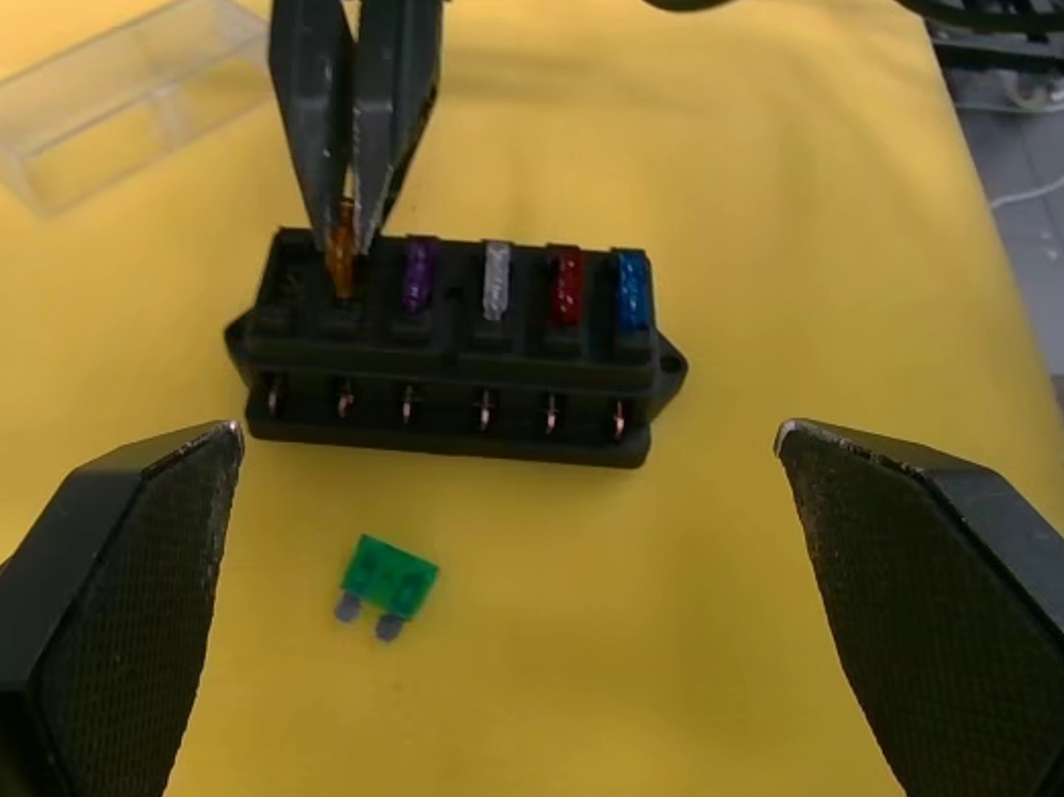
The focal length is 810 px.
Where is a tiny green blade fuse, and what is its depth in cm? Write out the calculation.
Location: (384, 577)
Edge pixels: (345, 572), (421, 607)
Size in pixels = √((421 − 345)² + (607 − 572)²) = 84 px
Actual size ≈ 1.8 cm
Distance = focal length × actual size / size in pixels = 810 × 1.8 / 84 = 17.4 cm
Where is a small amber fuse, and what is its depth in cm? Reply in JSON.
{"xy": [339, 263], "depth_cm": 17.1}
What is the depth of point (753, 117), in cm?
26.1
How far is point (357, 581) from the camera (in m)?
0.167
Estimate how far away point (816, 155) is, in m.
0.250
